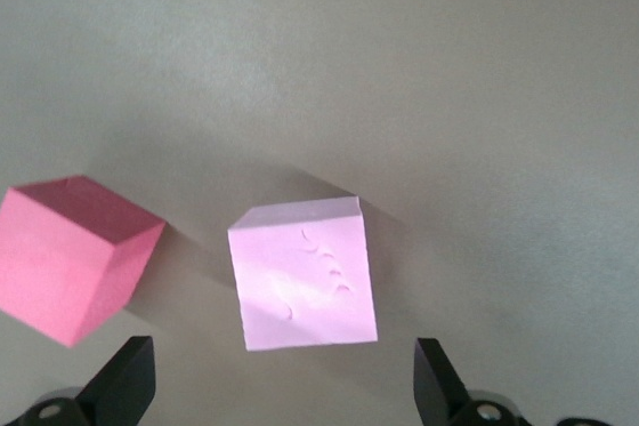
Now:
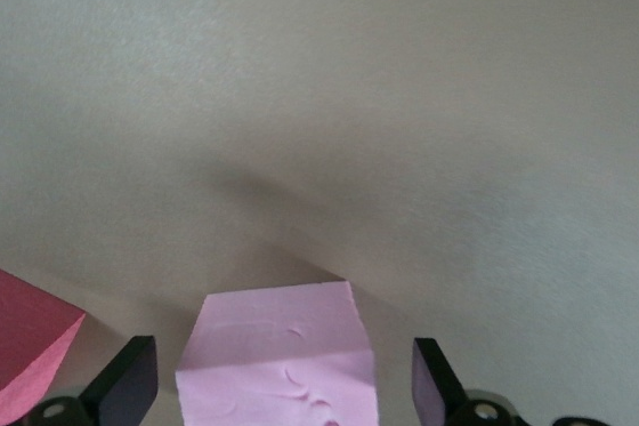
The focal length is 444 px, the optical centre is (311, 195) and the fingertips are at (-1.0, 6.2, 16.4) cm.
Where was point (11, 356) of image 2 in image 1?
[122, 230]
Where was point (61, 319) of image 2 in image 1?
[150, 220]
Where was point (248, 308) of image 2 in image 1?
[280, 209]
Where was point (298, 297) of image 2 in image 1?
[318, 203]
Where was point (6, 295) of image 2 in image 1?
[114, 202]
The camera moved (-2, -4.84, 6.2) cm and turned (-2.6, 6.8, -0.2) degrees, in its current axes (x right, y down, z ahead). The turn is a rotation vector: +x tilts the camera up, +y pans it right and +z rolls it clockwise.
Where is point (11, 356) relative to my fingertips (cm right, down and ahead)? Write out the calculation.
Same point in image 1: (122, 230)
Lens distortion: small
Corrected for the turn = (122, 230) rotated by (2.6, -6.8, 0.2) degrees = (57, 210)
Parallax in y = 210 − 356 = -146 px
Pixels from centre = 210 − 195 = 15 px
Depth = (focal length × move down − pixels from centre × move ahead) / parallax = (444 × (-4.84) − 15 × 6.2) / (-146) = (-2148.96 − 93) / (-146) = -2241.96 / (-146) = 15.4 cm
Right of the camera ≈ -10.6 cm
Down from the camera ≈ 5.6 cm
Offset = (right, down, depth) − fingertips = (-10.6, 5.6, 15.4) − (-1.0, 6.2, 16.4) = (-9.6, -0.6, -1.0) cm
Between the fingers? no
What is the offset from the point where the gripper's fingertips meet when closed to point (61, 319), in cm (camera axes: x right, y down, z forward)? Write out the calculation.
Same point in image 1: (150, 220)
Lens distortion: small
Corrected for the turn = (150, 220) rotated by (2.6, -6.8, 0.2) degrees = (88, 200)
Parallax in y = 200 − 319 = -119 px
Pixels from centre = 200 − 195 = 5 px
Depth = (focal length × move down − pixels from centre × move ahead) / parallax = (444 × (-4.84) − 5 × 6.2) / (-119) = (-2148.96 − 31) / (-119) = -2179.96 / (-119) = 18.3 cm
Right of the camera ≈ -10.5 cm
Down from the camera ≈ 5.2 cm
Offset = (right, down, depth) − fingertips = (-10.5, 5.2, 18.3) − (-1.0, 6.2, 16.4) = (-9.5, -1.0, 1.9) cm
Between the fingers? no
